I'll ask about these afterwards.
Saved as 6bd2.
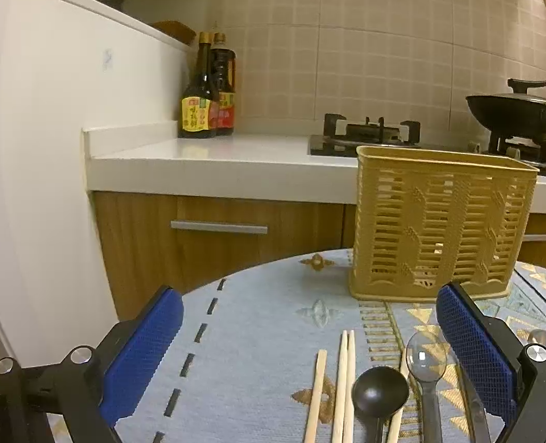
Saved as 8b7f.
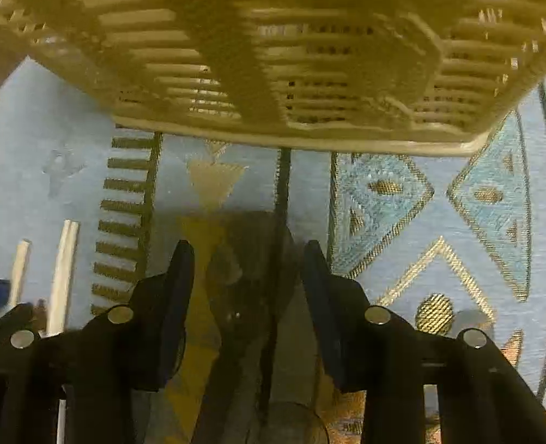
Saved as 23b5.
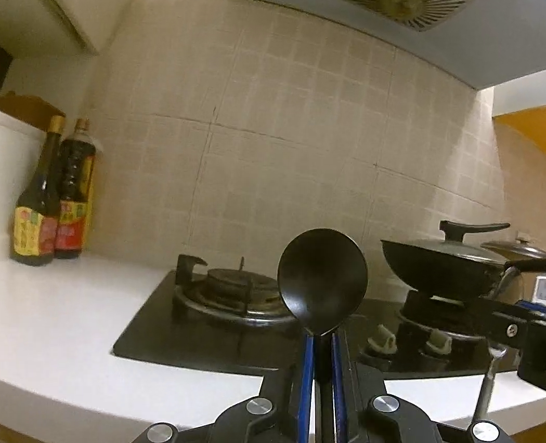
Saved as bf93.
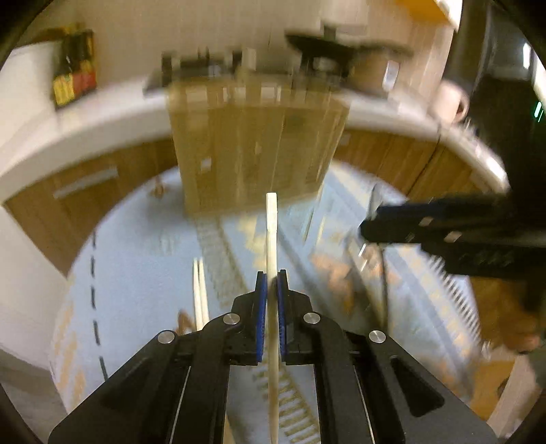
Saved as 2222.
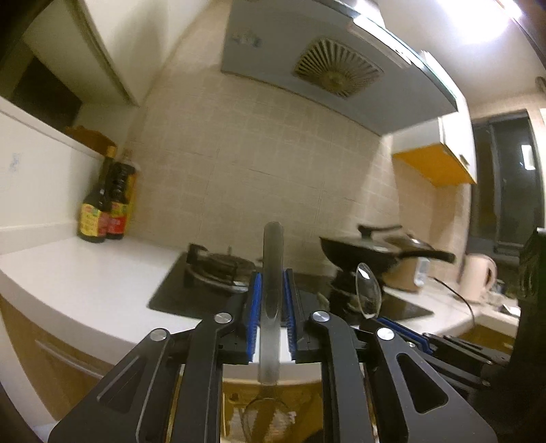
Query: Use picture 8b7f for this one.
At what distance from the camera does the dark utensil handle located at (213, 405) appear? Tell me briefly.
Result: Roughly 0.132 m from the viewpoint.
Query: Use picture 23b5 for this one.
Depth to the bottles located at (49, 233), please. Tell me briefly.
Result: It's about 0.489 m away.
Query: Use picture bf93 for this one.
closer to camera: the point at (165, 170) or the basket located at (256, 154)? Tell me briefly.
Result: The basket located at (256, 154) is closer to the camera.
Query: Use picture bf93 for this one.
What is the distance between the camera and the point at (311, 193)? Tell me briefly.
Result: 0.275 m.
